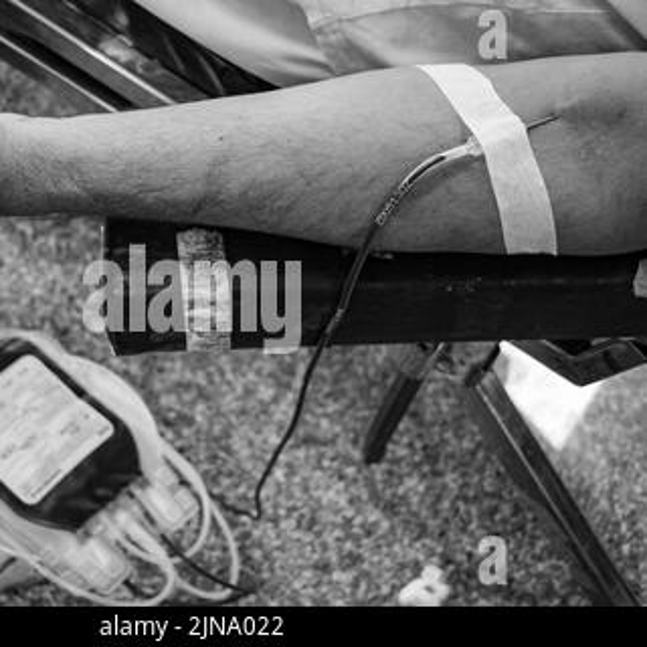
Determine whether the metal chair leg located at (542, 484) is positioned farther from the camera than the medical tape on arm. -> Yes
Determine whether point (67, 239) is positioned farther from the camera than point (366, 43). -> Yes
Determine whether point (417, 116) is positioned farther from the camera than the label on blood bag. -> No
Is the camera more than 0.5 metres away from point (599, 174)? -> Yes
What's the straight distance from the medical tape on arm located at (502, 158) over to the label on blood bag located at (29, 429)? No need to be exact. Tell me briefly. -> Roughly 0.39 metres.
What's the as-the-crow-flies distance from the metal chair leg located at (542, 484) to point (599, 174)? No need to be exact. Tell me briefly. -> That's roughly 0.35 metres.
